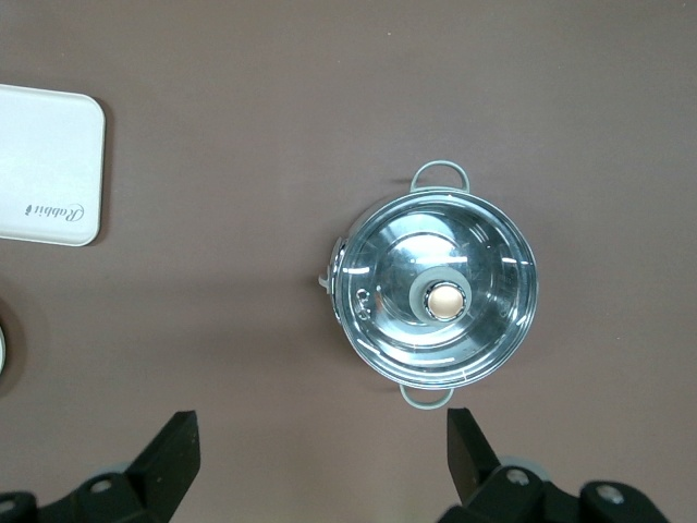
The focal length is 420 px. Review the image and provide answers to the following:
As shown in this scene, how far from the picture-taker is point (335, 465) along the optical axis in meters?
0.665

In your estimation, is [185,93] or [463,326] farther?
[185,93]

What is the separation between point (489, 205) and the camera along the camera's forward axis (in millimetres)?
478

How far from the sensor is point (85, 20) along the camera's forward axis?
596 millimetres

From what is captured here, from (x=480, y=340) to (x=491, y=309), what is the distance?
0.135ft

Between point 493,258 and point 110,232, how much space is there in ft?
1.813

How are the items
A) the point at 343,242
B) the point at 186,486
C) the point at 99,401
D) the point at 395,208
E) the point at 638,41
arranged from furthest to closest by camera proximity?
the point at 99,401 → the point at 638,41 → the point at 343,242 → the point at 395,208 → the point at 186,486

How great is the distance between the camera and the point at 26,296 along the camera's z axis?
64.0 cm

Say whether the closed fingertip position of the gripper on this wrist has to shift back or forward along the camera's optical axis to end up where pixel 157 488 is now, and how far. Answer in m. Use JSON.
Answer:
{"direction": "back", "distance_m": 0.046}

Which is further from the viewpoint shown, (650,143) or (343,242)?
(650,143)

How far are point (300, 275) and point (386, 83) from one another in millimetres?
304

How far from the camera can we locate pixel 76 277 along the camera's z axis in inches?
25.05

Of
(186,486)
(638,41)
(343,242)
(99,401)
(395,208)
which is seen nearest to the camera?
(186,486)

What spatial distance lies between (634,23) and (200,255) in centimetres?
70.4

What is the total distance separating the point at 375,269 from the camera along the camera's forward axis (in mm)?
586

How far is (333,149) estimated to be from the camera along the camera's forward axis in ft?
2.006

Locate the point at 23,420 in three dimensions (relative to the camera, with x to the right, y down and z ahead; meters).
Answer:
(-0.520, 0.249, 0.662)

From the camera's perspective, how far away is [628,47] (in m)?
0.591

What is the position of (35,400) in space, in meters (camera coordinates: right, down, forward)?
(-0.498, 0.216, 0.659)

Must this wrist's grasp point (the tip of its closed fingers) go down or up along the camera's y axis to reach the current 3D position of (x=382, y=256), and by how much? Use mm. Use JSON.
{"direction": "up", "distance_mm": 69}

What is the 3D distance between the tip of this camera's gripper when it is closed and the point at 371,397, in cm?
51.1

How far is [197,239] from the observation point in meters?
0.628

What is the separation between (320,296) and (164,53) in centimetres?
41.7

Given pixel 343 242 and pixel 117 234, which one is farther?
pixel 117 234

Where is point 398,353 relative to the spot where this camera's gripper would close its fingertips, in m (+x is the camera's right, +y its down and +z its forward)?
(0.070, 0.055, 0.373)

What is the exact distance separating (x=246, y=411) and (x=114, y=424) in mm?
212

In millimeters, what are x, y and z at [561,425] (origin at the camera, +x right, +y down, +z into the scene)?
(328, 253, 653)
